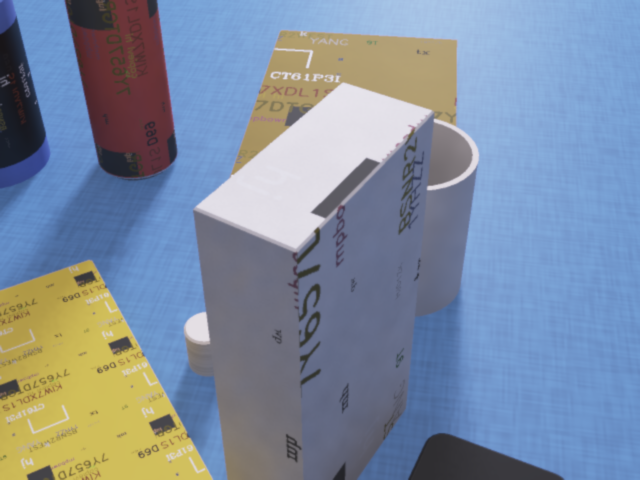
How much further from the camera does pixel (432, 261) appear to be than the box @ (317, 287), in centimeters? Write numbers in words. -> Seventeen centimetres
How much further from the camera does pixel (291, 45) appear to be than pixel (126, 25), in centimeters? Write numbers in words. -> Nineteen centimetres
How much further from the camera does pixel (485, 229) appear to be than pixel (455, 442), in centimeters? Write numbers in words. -> Thirteen centimetres
